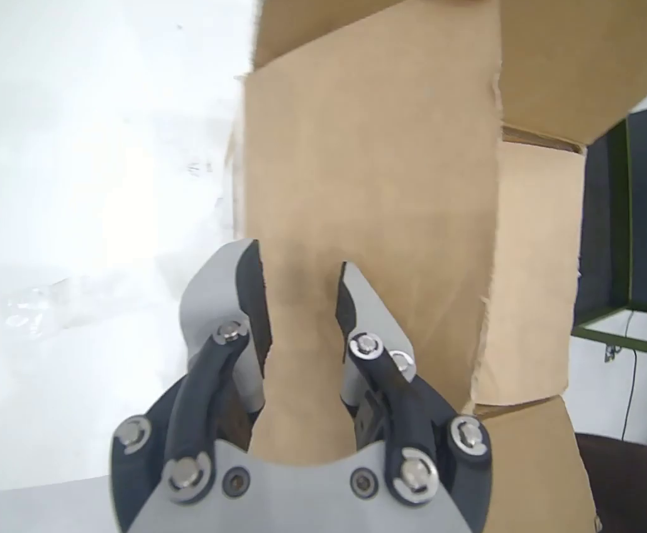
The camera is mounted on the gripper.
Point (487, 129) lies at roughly 5.1 inches from the camera.
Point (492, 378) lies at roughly 9.7 inches from the camera.
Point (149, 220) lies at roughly 11.1 inches from the camera.
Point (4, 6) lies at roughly 8.5 inches from the camera.
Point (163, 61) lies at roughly 10.8 inches from the camera.
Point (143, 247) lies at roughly 11.1 inches from the camera.
